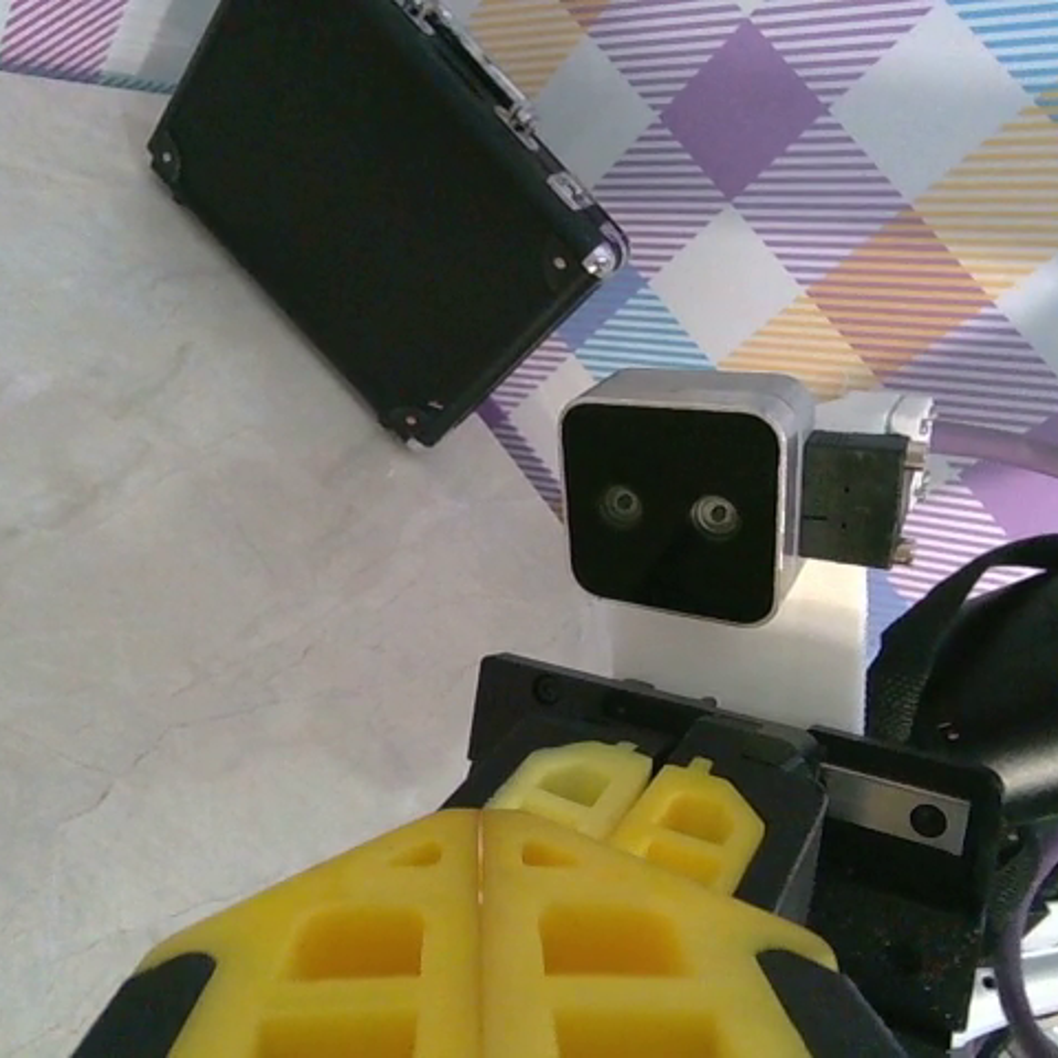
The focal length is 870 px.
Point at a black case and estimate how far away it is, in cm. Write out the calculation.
Position in the image: (347, 142)
Edge pixels: (263, 283), (495, 69)
Apparent span = √((495 − 263)² + (283 − 69)²) = 316 px
Physical span ≈ 21.3 cm
Depth = focal length × physical span ÷ apparent span = 870 × 21.3 ÷ 316 = 58.6 cm
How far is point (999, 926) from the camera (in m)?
0.242
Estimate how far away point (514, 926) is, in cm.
6.6
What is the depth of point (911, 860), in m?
0.153
